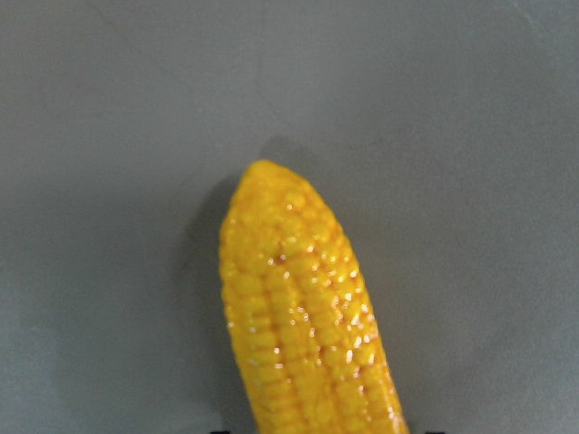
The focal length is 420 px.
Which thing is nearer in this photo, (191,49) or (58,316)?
(191,49)

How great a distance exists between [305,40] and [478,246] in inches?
3.31

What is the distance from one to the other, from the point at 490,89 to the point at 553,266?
0.062 meters

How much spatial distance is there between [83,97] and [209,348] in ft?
0.293

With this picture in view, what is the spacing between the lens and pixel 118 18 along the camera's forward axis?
119 millimetres

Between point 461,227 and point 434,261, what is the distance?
0.045 feet

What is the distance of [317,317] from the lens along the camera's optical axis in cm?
10.3

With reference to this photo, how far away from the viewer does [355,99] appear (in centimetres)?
12.4

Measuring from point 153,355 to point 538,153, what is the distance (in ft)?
0.462

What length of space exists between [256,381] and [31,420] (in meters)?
0.098

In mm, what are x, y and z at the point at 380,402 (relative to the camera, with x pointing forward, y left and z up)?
(110, -24, -48)

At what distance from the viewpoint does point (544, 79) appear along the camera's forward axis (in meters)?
0.123

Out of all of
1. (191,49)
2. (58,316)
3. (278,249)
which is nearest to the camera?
(278,249)

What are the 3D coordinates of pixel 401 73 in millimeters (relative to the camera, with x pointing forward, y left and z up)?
(123, -32, 42)

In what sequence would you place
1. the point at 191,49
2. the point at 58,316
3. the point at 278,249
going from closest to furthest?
the point at 278,249 → the point at 191,49 → the point at 58,316

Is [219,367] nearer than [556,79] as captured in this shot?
No

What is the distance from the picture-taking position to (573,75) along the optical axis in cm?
12.3

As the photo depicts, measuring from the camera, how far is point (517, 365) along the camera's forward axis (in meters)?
0.148

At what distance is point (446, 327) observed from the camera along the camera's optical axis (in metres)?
0.144

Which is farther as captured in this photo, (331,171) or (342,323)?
(331,171)

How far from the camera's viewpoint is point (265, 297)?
0.102 metres

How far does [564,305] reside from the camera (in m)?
0.142

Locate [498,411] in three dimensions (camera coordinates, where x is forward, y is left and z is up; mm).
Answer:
(153, -76, -71)
